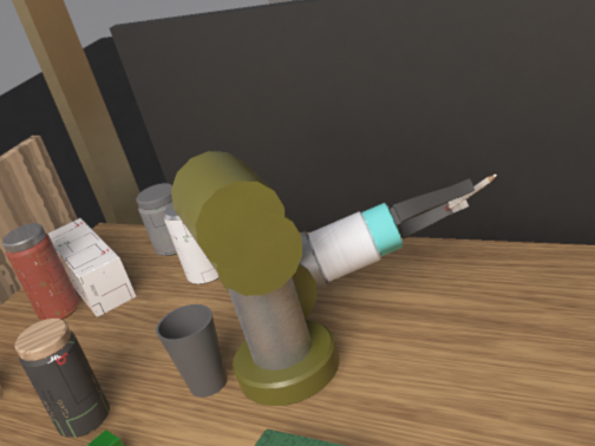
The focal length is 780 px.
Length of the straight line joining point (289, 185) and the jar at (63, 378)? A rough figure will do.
That's roughly 70cm.
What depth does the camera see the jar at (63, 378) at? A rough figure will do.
The camera is 90cm from the jar at (63, 378).
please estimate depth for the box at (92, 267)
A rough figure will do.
The box at (92, 267) sits about 116cm away.
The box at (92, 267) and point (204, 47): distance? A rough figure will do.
I get 48cm.
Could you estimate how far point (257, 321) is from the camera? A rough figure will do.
It's 87cm away.
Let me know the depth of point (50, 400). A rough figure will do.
Maybe 91cm.
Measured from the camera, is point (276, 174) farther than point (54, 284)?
Yes.
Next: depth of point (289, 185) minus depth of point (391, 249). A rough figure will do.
Point (289, 185) is 55cm farther back.
